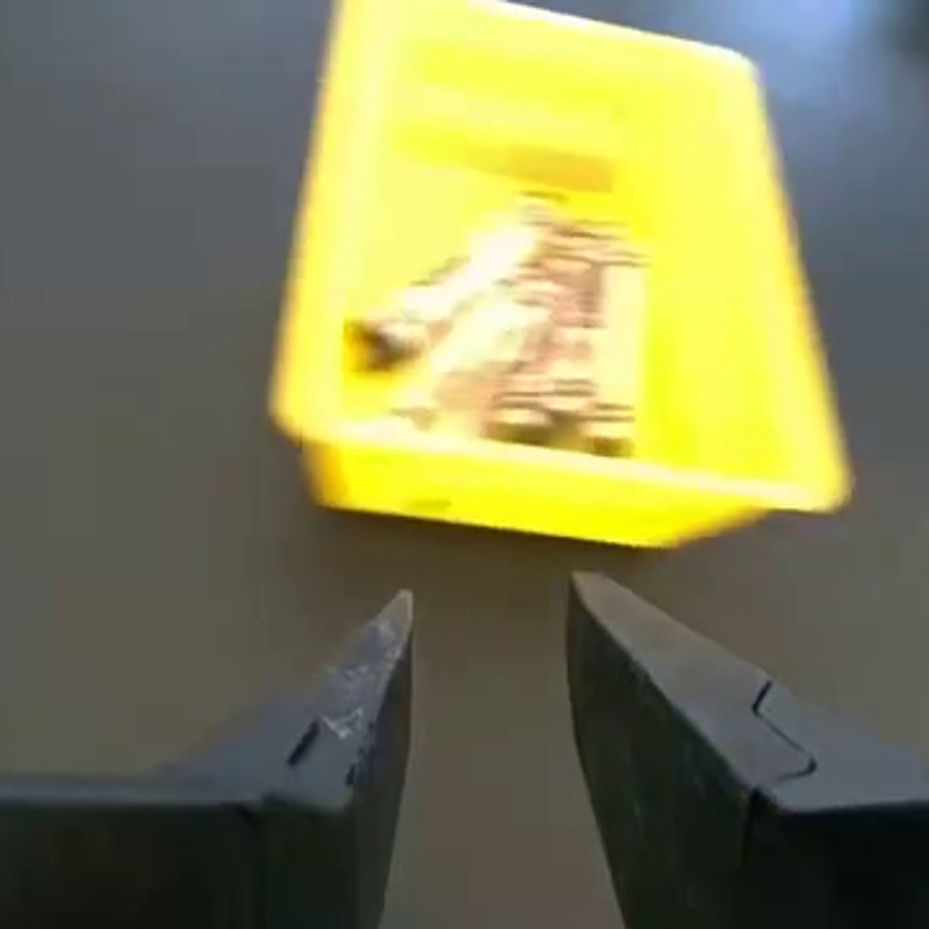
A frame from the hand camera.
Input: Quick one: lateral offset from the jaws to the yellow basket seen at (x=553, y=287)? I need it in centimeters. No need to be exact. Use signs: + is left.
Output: -4
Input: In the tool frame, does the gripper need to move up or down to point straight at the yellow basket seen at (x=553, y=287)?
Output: up
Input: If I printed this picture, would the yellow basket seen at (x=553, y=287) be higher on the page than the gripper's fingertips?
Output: yes
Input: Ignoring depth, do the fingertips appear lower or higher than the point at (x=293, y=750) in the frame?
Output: higher
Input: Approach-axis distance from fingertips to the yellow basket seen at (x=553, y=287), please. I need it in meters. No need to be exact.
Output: 0.16
